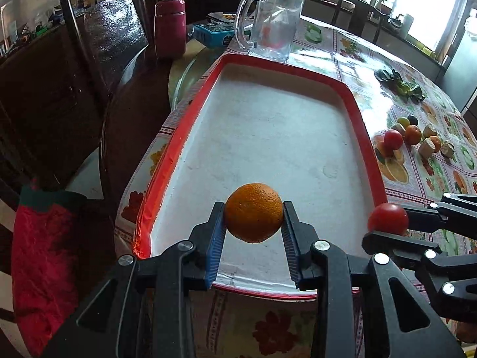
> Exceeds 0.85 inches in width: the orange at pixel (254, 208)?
yes
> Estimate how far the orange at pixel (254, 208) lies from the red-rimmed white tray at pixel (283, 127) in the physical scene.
6.1 inches
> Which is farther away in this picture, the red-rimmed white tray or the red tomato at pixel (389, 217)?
the red-rimmed white tray
